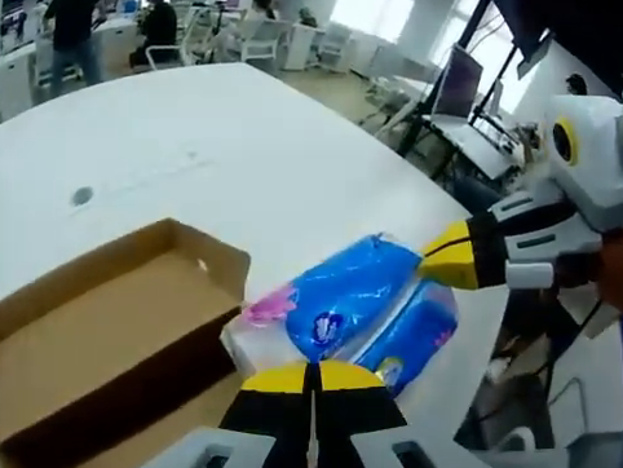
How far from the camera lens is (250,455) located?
0.046 m

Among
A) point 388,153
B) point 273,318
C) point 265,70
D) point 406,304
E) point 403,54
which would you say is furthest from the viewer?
point 403,54

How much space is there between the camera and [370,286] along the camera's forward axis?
0.143 meters

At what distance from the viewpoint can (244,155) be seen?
48.8cm

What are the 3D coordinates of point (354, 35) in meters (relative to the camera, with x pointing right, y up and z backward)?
(0.752, 3.505, -3.841)

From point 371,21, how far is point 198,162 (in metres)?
4.963

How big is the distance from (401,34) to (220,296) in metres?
5.022

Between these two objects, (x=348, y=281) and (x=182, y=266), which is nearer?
(x=348, y=281)

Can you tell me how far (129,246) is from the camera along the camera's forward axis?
0.256 metres

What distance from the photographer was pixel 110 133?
43.0 cm

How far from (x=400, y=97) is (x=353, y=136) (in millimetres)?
1828

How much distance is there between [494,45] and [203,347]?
15.572 ft

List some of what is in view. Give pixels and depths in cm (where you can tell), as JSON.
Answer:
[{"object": "blue soft tissue pack", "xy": [349, 294], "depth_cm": 13.8}, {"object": "brown shoe box", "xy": [45, 358]}]

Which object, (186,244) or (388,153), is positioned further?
(388,153)

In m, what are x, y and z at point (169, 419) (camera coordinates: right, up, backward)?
(-0.133, -0.172, -0.185)

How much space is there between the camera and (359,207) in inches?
18.80

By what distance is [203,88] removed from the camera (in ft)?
2.195

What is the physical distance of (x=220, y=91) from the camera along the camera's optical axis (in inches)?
26.65
